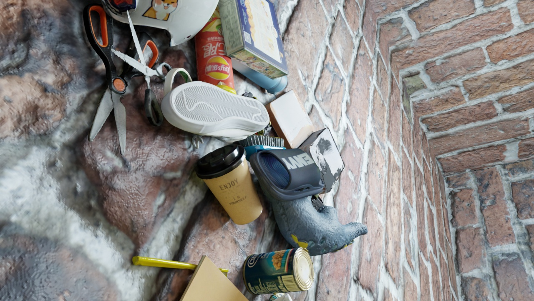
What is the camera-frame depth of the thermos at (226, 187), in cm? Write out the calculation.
Opposite edges: (218, 148), (242, 224)
Actual span across the view ≈ 14.1 cm
Span in pixels = sqrt((242 - 218)^2 + (224 - 148)^2) = 80 px
Focal length ≈ 380 px
Distance from the camera = focal length * actual span / span in pixels = 380 * 14.1 / 80 = 67.0 cm
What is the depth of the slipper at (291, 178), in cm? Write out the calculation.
Opposite edges: (254, 172), (320, 172)
Actual span across the view ≈ 13.3 cm
Span in pixels = 320 - 254 = 66 px
Distance from the camera = focal length * actual span / span in pixels = 380 * 13.3 / 66 = 76.6 cm
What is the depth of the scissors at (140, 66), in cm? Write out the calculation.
Opposite edges: (127, 11), (157, 126)
Actual span across the view ≈ 17.9 cm
Span in pixels = sqrt((157 - 127)^2 + (126 - 11)^2) = 119 px
Distance from the camera = focal length * actual span / span in pixels = 380 * 17.9 / 119 = 57.2 cm
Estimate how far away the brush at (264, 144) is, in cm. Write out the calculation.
Opposite edges: (245, 151), (283, 139)
Actual span across the view ≈ 8.6 cm
Span in pixels = sqrt((283 - 245)^2 + (151 - 139)^2) = 40 px
Distance from the camera = focal length * actual span / span in pixels = 380 * 8.6 / 40 = 81.7 cm
